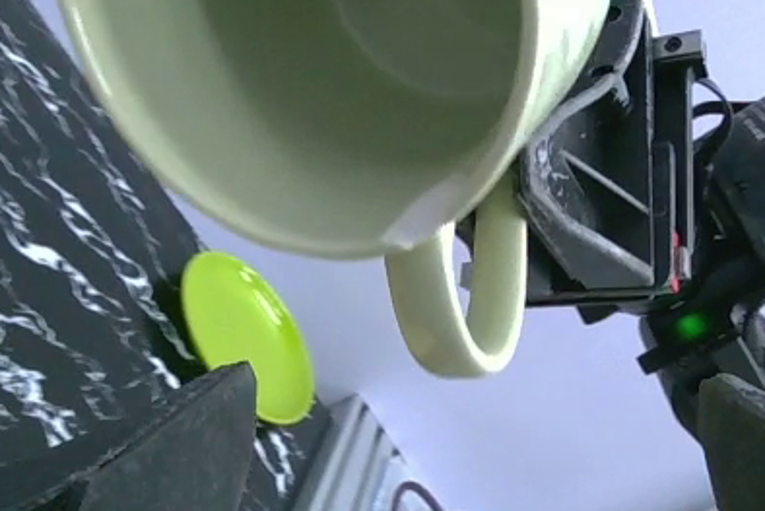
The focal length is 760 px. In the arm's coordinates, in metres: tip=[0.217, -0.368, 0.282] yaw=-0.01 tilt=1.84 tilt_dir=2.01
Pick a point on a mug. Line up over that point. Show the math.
Mug: pixel (332, 16)
Going straight down, the gripper lands: left of the image
Gap right in the image ≈ -0.078 m (measured in the arm's xy plane; from this camera angle, the point appears right of the landing spot)
Gap up in the image ≈ 0.053 m
Image right, in the arm's axes = (cos(yaw), sin(yaw)) = (cos(-0.01), sin(-0.01)) = (1.000, -0.010)
Image up, in the arm's axes = (-sin(yaw), cos(yaw)) = (0.010, 1.000)
Move = gap right × image right + gap up × image up = -0.078 × (1.000, -0.010) + 0.053 × (0.010, 1.000) = (-0.077, 0.054) m
New position = tip + move = (0.217, -0.368) + (-0.077, 0.054) = (0.140, -0.314) m
Distance to move = √((-0.077)² + 0.054²) = 0.094 m
Lined up before moving (within 0.02 m)? 0.094 ≥ 0.02, so no
